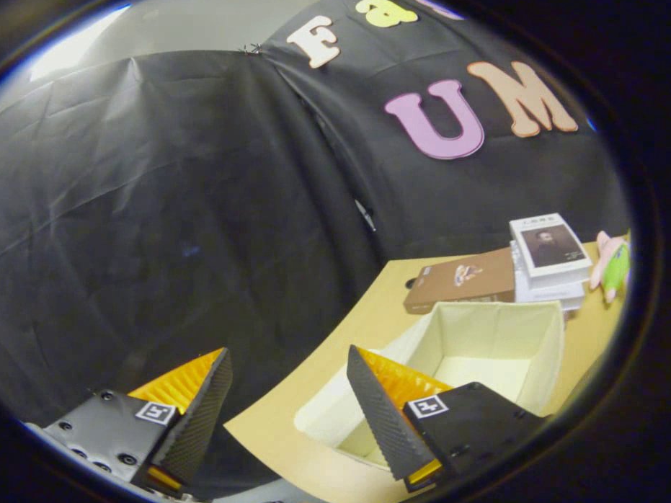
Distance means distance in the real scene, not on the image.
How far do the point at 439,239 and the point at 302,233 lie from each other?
1.867 ft

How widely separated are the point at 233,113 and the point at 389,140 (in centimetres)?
58.4

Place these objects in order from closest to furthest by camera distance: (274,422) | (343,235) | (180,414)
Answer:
(180,414) < (274,422) < (343,235)

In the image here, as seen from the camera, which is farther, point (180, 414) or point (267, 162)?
point (267, 162)

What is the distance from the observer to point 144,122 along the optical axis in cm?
38.9

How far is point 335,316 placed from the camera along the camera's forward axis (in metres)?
0.777

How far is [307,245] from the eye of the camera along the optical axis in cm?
74.1

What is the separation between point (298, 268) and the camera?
0.704m

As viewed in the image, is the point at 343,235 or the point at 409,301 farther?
the point at 343,235

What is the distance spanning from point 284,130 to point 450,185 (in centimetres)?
64.5

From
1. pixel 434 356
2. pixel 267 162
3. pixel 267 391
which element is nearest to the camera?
pixel 434 356

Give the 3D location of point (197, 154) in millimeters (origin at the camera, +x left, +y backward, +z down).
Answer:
(356, -511, -311)

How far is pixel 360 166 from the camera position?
0.945 metres

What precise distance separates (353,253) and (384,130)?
57.1cm

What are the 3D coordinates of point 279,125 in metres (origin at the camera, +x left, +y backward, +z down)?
(0.179, -0.727, -0.526)

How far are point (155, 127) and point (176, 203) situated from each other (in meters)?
0.287

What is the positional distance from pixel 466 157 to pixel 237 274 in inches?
33.73

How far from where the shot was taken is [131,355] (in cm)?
32.5

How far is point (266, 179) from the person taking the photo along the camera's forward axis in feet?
2.170

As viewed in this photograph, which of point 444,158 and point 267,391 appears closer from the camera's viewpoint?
point 267,391

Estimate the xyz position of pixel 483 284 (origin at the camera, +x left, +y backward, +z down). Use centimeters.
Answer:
(-33.0, -44.1, 7.5)

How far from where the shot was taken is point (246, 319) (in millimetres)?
557

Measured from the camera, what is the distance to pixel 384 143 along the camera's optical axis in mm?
839
